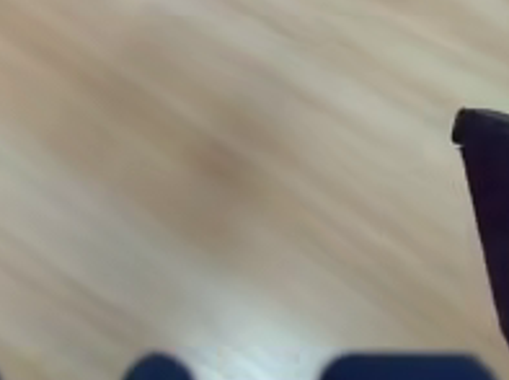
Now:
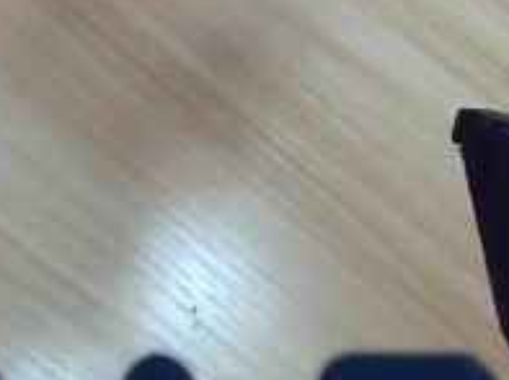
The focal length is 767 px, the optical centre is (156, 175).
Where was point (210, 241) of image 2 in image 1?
[217, 257]
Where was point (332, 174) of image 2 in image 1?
[312, 195]
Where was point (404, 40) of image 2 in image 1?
[359, 84]
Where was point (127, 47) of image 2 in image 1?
[138, 106]
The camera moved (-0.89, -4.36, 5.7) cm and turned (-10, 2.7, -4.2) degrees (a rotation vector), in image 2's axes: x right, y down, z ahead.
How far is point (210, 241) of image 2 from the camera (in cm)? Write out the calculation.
Match in image 1: (217, 257)
Lens distortion: small
With the camera's turn undone = (217, 257) rotated by (10, -2.7, 4.2) degrees = (179, 126)
Disparity in y = 126 − 241 = -115 px
Pixels from centre = 126 − 175 = -49 px
Depth = (focal length × move down − pixels from centre × move ahead) ÷ disparity = (767 × (-4.36) − (-49) × 5.7) ÷ (-115) = (-3344.12 − (-279.3)) ÷ (-115) = -3064.82 ÷ (-115) = 26.7 cm
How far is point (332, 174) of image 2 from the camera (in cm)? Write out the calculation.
Match in image 1: (312, 195)
Lens distortion: small
With the camera's turn undone = (312, 195) rotated by (10, -2.7, 4.2) degrees = (279, 71)
Disparity in y = 71 − 174 = -103 px
Pixels from centre = 71 − 175 = -104 px
Depth = (focal length × move down − pixels from centre × move ahead) ÷ disparity = (767 × (-4.36) − (-104) × 5.7) ÷ (-103) = (-3344.12 − (-592.8)) ÷ (-103) = -2751.32 ÷ (-103) = 26.7 cm
